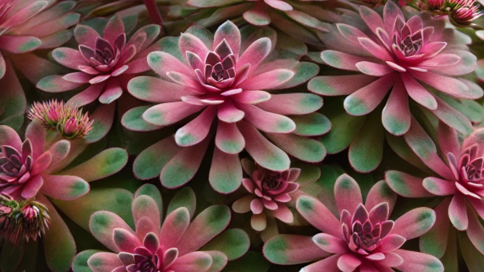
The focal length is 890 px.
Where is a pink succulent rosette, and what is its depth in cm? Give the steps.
Pixel: (223, 108)
Edge pixels: (122, 118), (320, 106)
Size in the image = √((320 - 122)² + (118 - 106)²) = 198 px
True size ≈ 9.8 cm
Distance = focal length · true size / size in the image = 890 · 9.8 / 198 = 44.1 cm
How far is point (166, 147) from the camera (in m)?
0.446
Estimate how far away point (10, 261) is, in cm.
44.0
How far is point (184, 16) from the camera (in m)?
0.500
